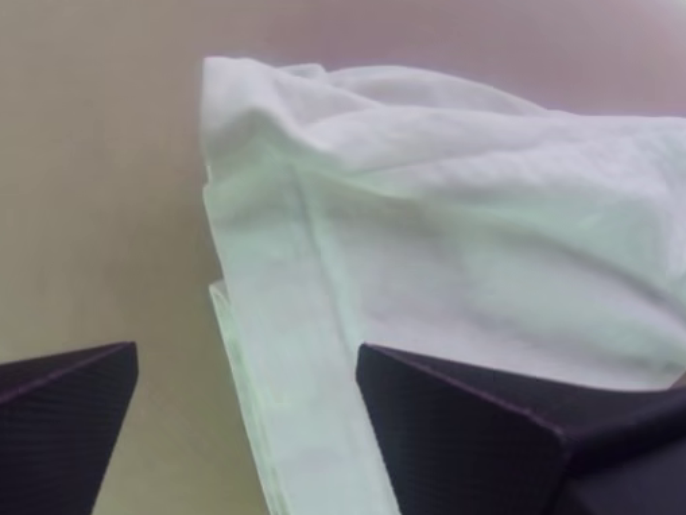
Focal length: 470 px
Need depth of the surface at <165, 134> from the camera. Measure in centimetres. Approx. 15.7 cm.
Need depth of the surface at <46, 422> from the camera. Measure in centimetres. Approx. 5.9 cm.
Need depth of the surface at <41, 391> from the camera. Measure in centimetres. Approx. 5.8 cm.
Need depth of the surface at <620, 364> from the camera. Measure in centimetres. Approx. 20.9 cm.
Need depth of the surface at <27, 484> from the camera. Measure in centimetres. Approx. 5.3 cm.
